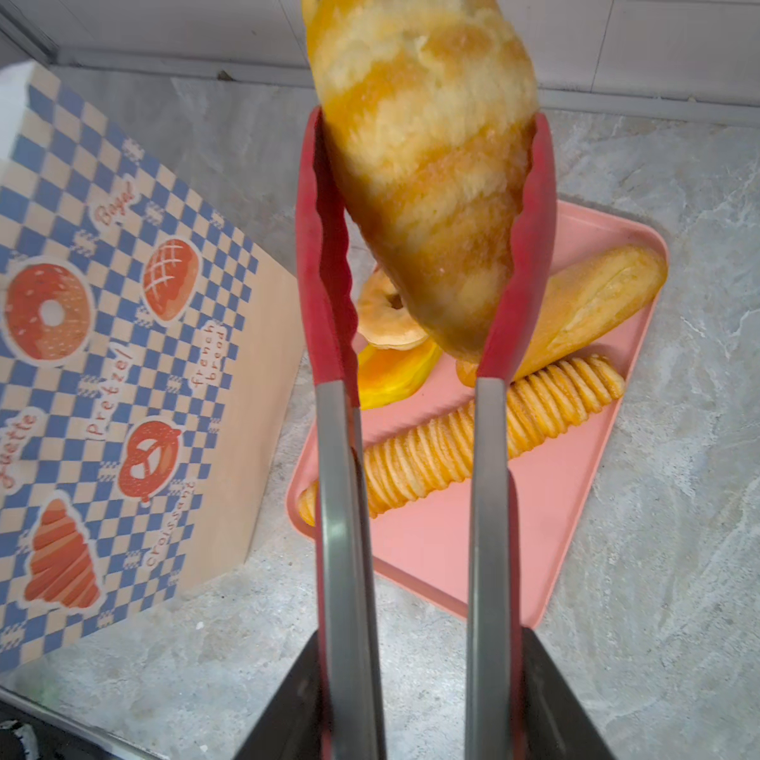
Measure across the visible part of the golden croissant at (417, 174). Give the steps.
Real size: about 5.0 cm
Opposite edges: (341, 191), (530, 151)
Apparent size = sqrt((530 - 341)^2 + (191 - 151)^2) = 193 px
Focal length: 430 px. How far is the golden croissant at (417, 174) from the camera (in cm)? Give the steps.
Depth = focal length * real size / apparent size = 430 * 5.0 / 193 = 11.1 cm
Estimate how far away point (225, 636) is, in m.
0.443
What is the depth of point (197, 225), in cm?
29.0
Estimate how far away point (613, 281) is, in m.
0.365
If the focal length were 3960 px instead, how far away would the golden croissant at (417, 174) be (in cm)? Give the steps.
Depth = focal length * real size / apparent size = 3960 * 5.0 / 193 = 102.6 cm
